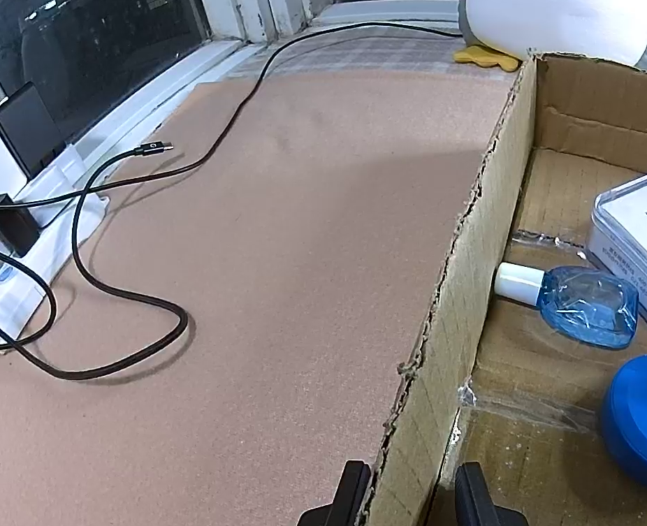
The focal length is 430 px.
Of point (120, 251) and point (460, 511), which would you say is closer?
point (460, 511)

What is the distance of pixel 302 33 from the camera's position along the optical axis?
494mm

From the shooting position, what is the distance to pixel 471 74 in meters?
0.320

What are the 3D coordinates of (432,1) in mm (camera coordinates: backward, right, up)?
(-438, 107, 322)

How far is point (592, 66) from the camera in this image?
0.176m

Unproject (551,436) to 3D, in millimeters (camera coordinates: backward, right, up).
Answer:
(-114, 72, -54)

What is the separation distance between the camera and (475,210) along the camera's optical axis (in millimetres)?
112

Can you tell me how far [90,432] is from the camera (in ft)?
0.560

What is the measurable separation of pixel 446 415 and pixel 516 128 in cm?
11.9

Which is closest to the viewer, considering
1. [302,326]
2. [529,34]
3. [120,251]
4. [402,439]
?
[402,439]

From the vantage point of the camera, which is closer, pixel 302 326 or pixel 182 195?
pixel 302 326

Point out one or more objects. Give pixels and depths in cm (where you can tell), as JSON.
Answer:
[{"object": "power strip", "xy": [19, 293]}, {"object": "cardboard box", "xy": [468, 249], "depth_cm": 11.1}, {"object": "blue bottle", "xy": [587, 304], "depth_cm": 13.5}, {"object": "dark cable", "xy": [186, 321]}]

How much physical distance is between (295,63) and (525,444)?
0.415m

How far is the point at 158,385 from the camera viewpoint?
6.96 inches

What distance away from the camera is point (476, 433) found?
4.82 inches

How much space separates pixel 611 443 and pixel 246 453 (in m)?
0.125

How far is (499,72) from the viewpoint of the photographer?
1.039ft

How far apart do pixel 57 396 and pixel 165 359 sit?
76 mm
